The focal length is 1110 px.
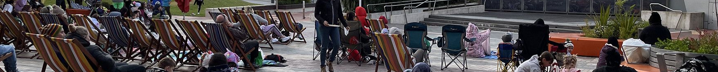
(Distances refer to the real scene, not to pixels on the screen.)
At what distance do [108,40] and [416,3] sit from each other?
15.4m

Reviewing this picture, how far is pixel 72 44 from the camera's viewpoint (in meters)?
7.66

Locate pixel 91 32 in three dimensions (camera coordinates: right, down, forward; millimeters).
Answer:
(-2963, -43, 12337)

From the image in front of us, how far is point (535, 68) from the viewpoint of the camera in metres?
8.23

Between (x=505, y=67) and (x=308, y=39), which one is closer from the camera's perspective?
(x=505, y=67)

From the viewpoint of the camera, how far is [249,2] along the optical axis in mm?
37387

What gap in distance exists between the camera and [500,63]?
34.3 feet

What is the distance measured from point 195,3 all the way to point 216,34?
23.3 metres

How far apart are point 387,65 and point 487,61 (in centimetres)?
342

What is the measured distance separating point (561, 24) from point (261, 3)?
18.3m

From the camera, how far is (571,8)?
1038 inches

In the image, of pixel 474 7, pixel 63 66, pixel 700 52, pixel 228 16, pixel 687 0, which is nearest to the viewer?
pixel 63 66

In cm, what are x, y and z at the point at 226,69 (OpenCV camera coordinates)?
(-89, 23, 750)

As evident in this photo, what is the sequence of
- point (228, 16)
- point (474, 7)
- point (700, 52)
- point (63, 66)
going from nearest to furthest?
1. point (63, 66)
2. point (700, 52)
3. point (228, 16)
4. point (474, 7)

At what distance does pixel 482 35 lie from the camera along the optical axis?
13.1 metres

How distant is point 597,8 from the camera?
25.8 m

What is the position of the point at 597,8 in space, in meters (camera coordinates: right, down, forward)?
(5.51, -0.64, 25.76)

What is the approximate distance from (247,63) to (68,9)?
53.1 feet

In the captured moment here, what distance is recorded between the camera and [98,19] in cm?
1163

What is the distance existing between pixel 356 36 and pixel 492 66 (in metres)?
1.47

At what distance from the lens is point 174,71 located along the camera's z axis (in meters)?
10.4

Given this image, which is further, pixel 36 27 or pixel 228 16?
pixel 228 16

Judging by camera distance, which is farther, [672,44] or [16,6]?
[16,6]
